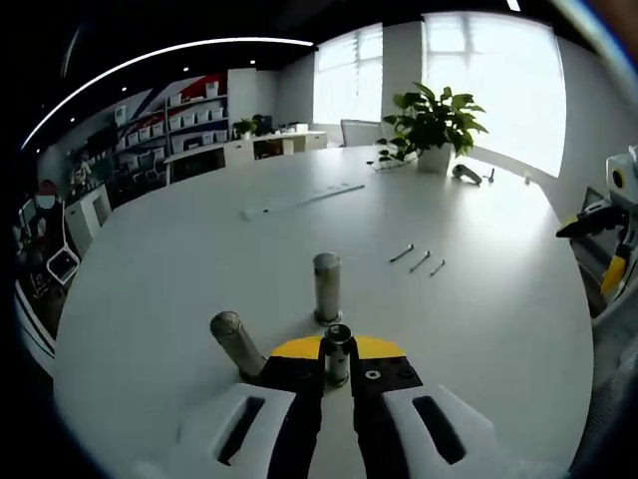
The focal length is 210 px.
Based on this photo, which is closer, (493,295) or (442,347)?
(442,347)

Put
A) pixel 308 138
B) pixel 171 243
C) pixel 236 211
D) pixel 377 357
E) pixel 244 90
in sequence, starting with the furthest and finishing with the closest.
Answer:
pixel 244 90 → pixel 308 138 → pixel 236 211 → pixel 171 243 → pixel 377 357

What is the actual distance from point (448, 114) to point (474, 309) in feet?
2.406

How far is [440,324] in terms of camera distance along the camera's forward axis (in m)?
0.172

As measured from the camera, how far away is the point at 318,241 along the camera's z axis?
29.1 centimetres

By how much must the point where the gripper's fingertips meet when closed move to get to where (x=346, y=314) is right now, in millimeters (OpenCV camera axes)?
(8, 7, 71)

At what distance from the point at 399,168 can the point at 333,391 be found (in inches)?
29.79

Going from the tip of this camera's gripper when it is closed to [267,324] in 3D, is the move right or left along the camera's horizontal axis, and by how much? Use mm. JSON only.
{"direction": "left", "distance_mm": 63}

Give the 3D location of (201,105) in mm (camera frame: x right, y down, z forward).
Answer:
(-2954, -3100, 3270)

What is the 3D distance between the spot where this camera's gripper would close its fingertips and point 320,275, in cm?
5.0

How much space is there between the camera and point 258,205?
15.84 inches

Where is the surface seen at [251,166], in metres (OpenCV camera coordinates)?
(-0.326, -0.308, 0.754)

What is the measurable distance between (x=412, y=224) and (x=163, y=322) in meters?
0.381

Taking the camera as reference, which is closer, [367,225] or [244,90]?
[367,225]

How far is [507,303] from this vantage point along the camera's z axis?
18.1 centimetres

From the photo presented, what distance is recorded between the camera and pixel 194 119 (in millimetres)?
3291

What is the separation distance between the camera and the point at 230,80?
11.050 feet

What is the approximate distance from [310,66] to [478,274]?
4.749m

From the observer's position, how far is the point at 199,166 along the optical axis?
3.580m

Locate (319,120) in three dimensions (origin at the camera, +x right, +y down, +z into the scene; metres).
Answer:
(-0.278, -2.403, 3.605)

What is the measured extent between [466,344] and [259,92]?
18.677ft

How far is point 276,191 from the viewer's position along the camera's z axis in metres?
0.473

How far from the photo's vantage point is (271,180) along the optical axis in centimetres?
55.7

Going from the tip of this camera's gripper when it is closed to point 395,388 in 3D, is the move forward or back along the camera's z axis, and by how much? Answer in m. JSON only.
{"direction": "back", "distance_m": 0.055}

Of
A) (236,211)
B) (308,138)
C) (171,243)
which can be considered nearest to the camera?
(171,243)

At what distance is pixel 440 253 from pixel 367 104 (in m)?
3.261

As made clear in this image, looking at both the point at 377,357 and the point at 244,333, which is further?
the point at 244,333
